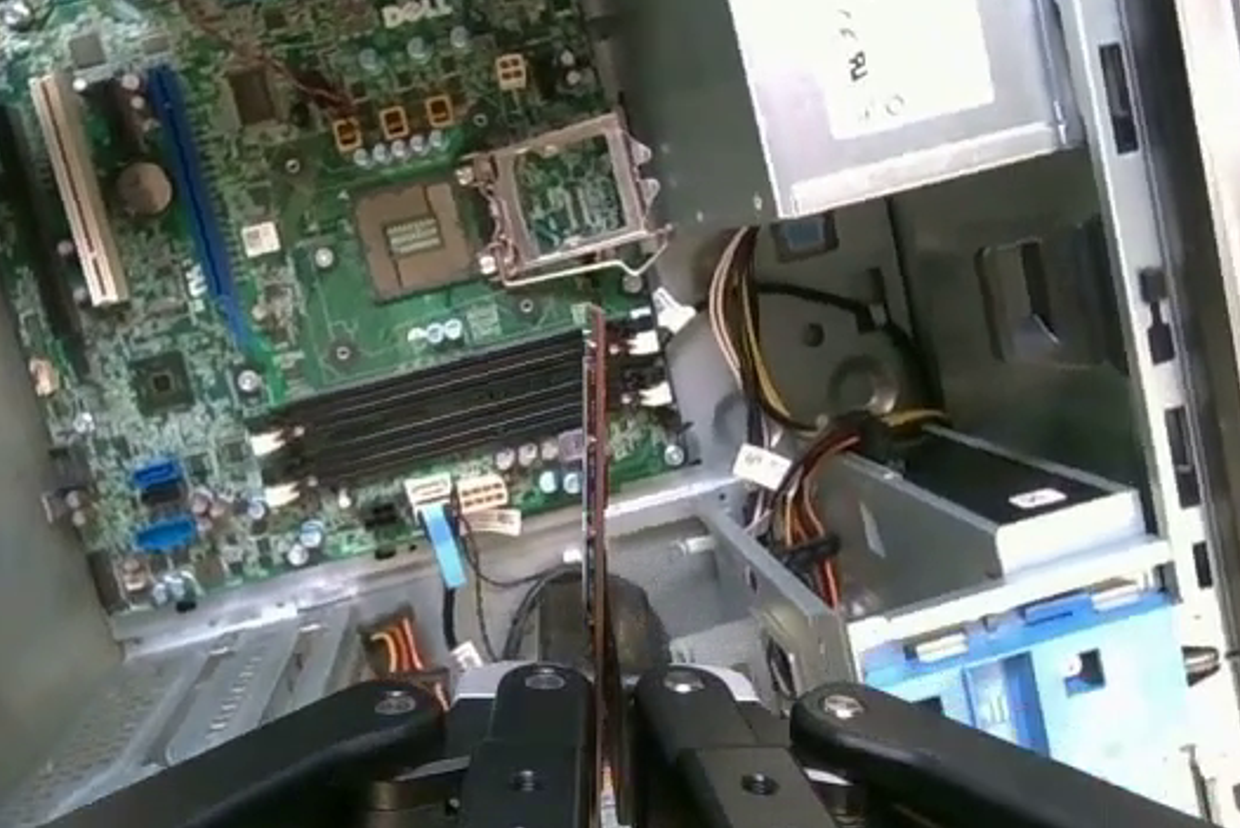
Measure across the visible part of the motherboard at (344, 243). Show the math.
Actual span ~ 24.8 cm
Opposite edges: (17, 317), (647, 175)
Span in pixels = sqrt((647 - 17)**2 + (317 - 175)**2) = 646 px
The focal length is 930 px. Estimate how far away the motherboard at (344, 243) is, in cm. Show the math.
Distance from the camera = focal length * actual span / span in pixels = 930 * 24.8 / 646 = 35.7 cm
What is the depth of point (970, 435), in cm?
35.7
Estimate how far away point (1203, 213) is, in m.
0.22
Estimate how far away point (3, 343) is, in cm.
35.3
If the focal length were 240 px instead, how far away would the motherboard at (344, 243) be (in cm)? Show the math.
Distance from the camera = focal length * actual span / span in pixels = 240 * 24.8 / 646 = 9.2 cm
